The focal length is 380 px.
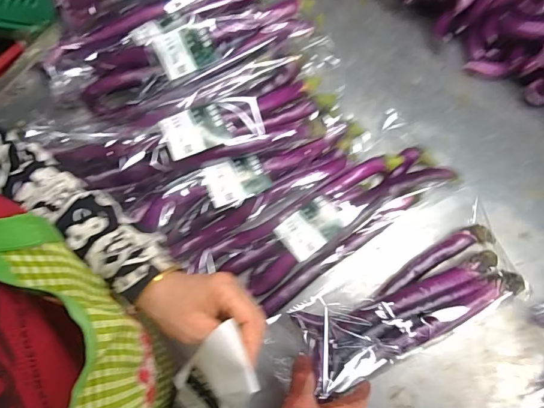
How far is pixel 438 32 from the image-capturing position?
607 mm

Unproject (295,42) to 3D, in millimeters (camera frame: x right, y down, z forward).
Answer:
(36, -251, 595)

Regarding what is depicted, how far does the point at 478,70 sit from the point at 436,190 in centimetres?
21.7

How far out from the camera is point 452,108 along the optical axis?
0.61m

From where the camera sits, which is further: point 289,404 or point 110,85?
point 110,85

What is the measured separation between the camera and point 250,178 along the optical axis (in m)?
0.53

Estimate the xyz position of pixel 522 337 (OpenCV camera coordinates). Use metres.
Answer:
(0.345, 0.183, 0.525)

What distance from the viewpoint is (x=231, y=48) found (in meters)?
0.59

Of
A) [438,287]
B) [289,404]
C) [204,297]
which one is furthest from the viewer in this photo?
[438,287]

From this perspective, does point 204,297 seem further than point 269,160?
No

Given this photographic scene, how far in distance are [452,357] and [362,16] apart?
1.801 ft

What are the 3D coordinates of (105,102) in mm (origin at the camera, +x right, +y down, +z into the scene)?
(-254, -155, 588)

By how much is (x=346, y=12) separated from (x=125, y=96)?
0.39m

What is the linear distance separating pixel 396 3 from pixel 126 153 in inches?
19.97

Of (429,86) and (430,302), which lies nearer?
(430,302)

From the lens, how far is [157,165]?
0.50 metres

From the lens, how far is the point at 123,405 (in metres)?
0.29

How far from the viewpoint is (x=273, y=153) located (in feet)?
1.81

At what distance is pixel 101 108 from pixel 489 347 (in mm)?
659

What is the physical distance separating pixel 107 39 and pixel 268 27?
25.5 cm

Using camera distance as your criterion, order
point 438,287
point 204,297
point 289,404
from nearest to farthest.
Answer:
point 204,297 → point 289,404 → point 438,287

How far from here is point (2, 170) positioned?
13.94 inches

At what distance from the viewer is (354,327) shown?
466 mm
